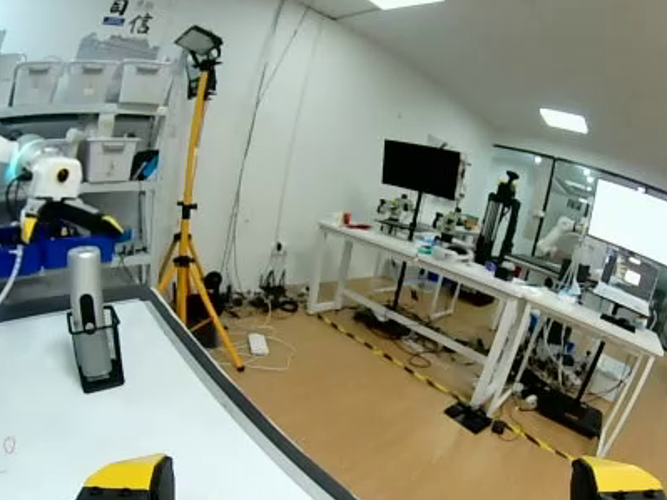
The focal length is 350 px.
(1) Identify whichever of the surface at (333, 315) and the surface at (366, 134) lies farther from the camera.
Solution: surface at (366, 134)
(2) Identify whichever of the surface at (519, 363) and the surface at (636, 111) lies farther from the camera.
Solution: surface at (636, 111)
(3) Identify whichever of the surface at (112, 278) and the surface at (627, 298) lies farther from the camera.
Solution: surface at (112, 278)
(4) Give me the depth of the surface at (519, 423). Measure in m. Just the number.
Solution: 1.62
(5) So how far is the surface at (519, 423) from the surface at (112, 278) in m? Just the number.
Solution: 2.63
